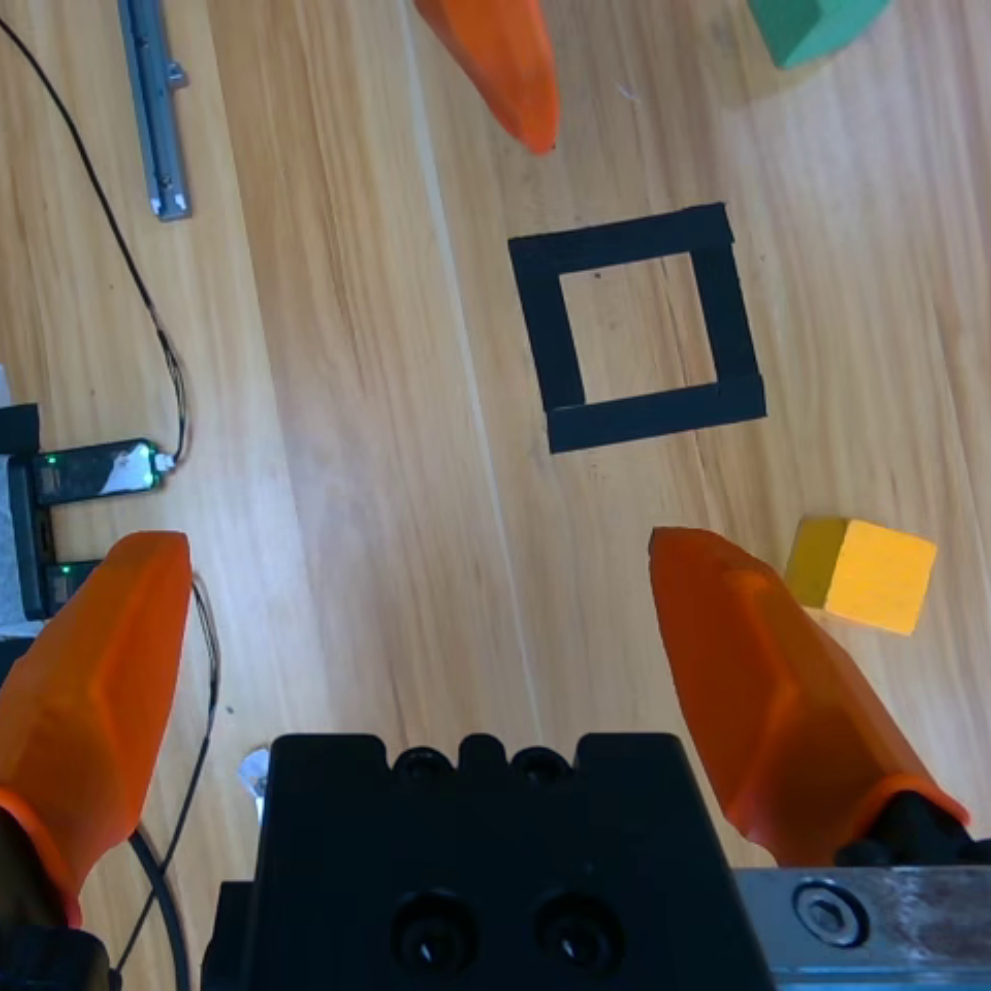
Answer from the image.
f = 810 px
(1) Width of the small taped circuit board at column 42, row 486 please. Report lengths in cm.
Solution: 2.3 cm
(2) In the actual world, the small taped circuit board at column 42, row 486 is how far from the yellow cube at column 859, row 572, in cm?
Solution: 35.2 cm
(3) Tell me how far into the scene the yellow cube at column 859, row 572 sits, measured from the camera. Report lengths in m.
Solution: 0.331 m
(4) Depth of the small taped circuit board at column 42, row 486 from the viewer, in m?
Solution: 0.360 m
